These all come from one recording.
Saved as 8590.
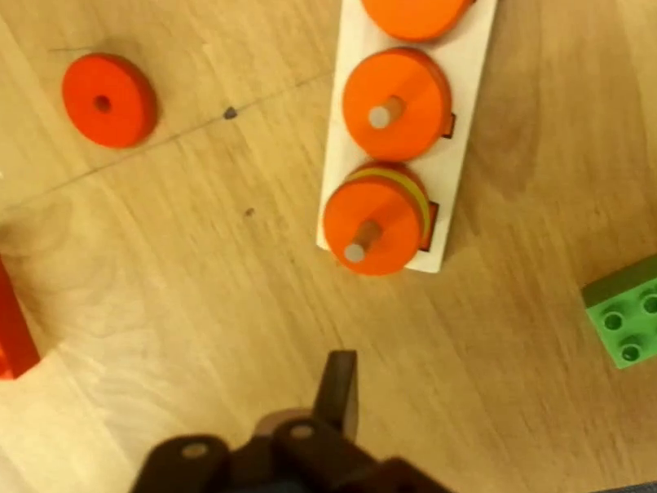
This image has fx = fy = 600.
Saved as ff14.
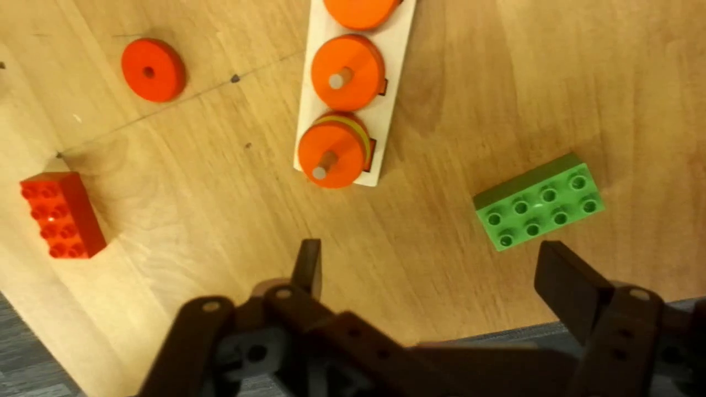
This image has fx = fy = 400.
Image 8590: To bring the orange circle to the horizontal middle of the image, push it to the right.
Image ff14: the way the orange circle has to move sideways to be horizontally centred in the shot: right.
